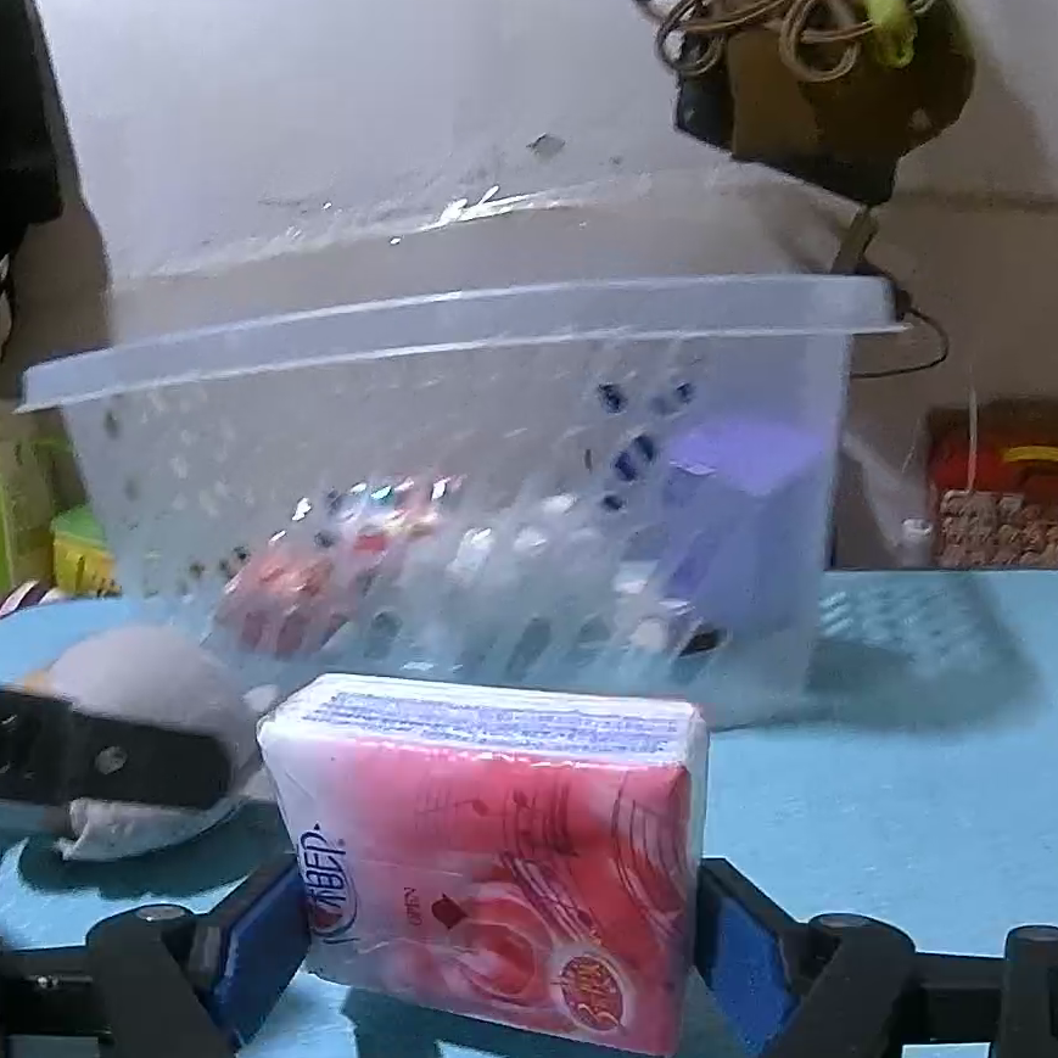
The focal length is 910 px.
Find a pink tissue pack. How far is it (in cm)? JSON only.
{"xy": [498, 843], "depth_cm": 11.9}
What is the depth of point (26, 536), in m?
1.073
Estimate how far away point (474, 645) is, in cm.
26.9
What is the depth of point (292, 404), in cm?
24.0
